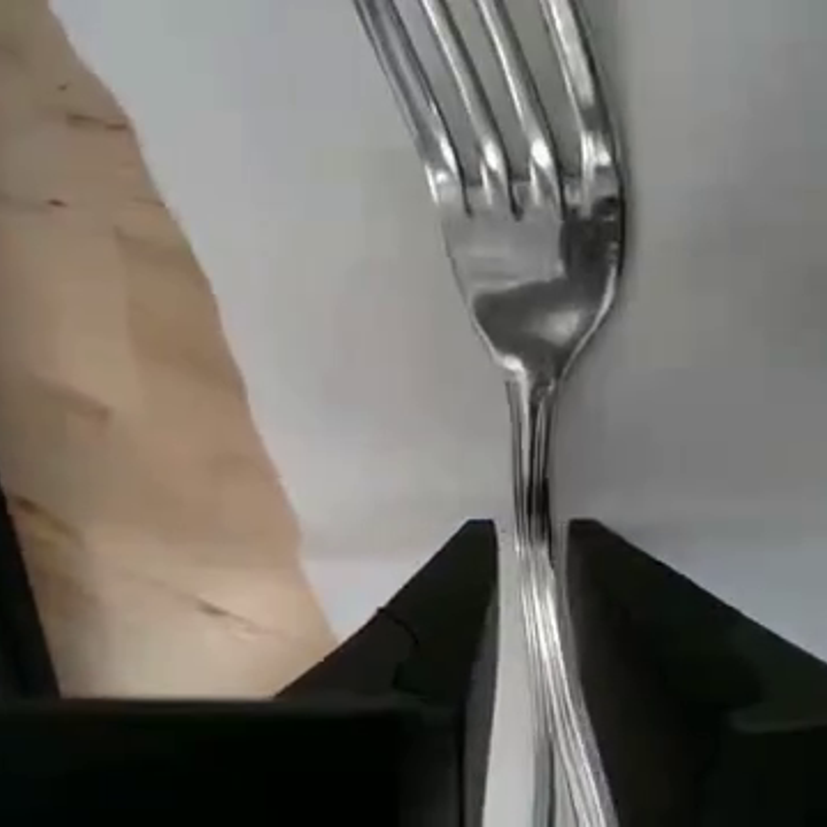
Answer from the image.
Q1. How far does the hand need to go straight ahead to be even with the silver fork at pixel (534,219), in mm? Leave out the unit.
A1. 13

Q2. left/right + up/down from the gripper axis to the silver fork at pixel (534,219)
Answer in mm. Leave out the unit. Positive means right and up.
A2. (3, 46)

